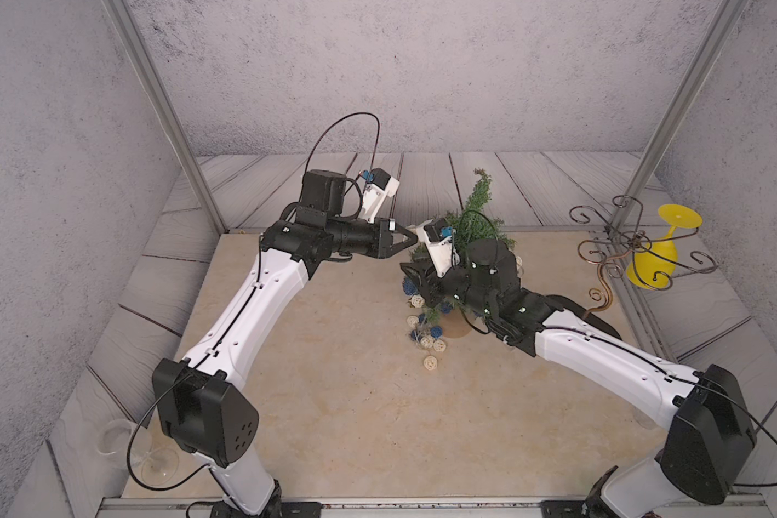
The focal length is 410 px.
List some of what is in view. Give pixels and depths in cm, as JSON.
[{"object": "black metal glass rack", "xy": [621, 228], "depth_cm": 124.2}]
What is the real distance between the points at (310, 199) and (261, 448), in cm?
54.5
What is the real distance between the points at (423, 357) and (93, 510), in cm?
68.9
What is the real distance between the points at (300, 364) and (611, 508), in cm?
65.6
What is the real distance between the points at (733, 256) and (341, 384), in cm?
86.0
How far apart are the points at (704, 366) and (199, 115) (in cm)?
129.8
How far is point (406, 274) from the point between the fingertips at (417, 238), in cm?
6.8
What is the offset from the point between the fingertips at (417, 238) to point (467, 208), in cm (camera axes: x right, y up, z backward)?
9.2, 5.6, -1.0
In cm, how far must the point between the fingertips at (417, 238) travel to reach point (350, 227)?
14.0
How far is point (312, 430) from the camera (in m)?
0.87
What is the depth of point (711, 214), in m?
0.89
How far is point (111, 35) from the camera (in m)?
0.81
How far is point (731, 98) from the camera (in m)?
0.83
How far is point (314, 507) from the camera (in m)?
0.76
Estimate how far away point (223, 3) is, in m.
0.82
